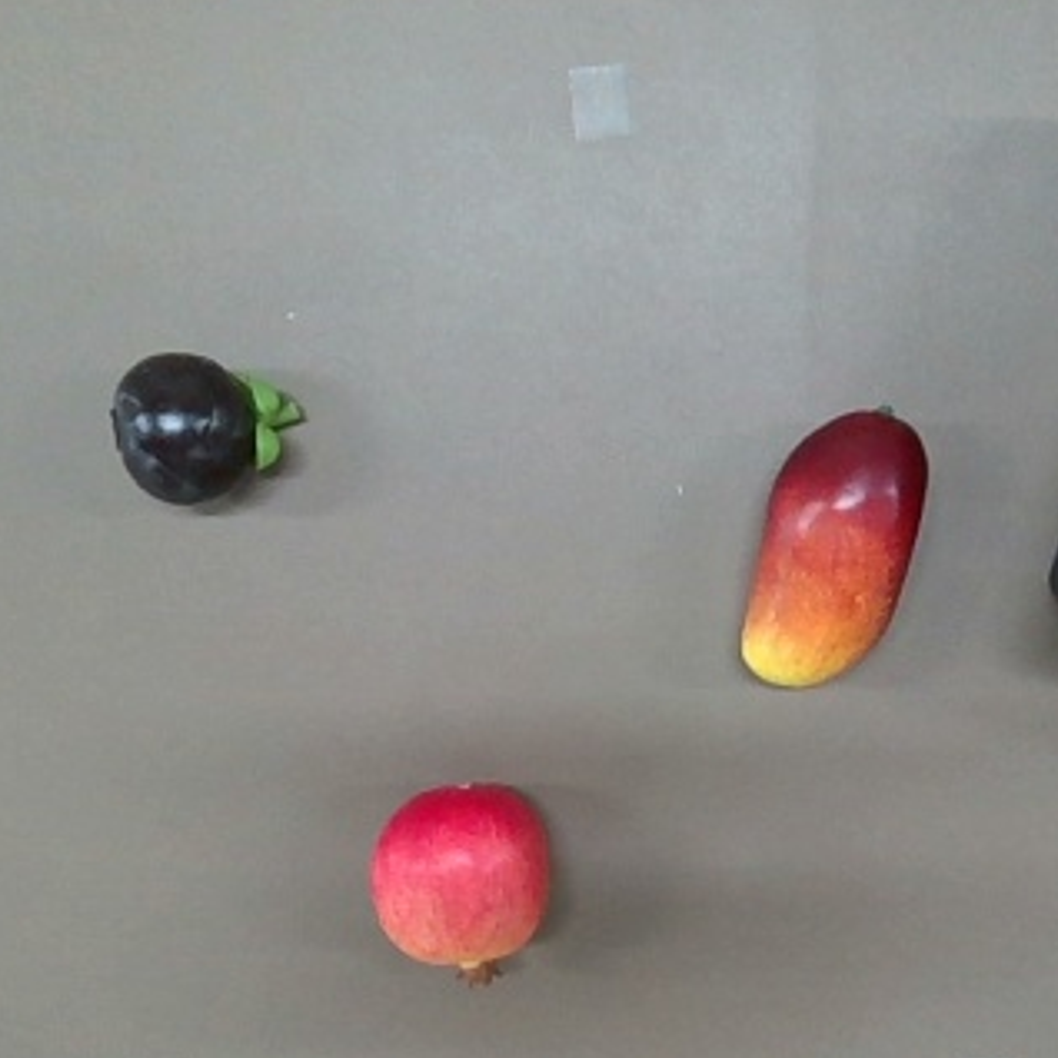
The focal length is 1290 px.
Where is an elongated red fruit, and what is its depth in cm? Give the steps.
Position in the image: (843, 504)
Endpoints: (809, 684), (865, 411)
Apparent size = √((865 − 809)² + (684 − 411)²) = 279 px
True size ≈ 11.7 cm
Distance = focal length × true size / apparent size = 1290 × 11.7 / 279 = 54.1 cm
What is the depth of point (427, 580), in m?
0.582
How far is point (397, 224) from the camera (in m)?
0.558
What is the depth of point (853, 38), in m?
0.544
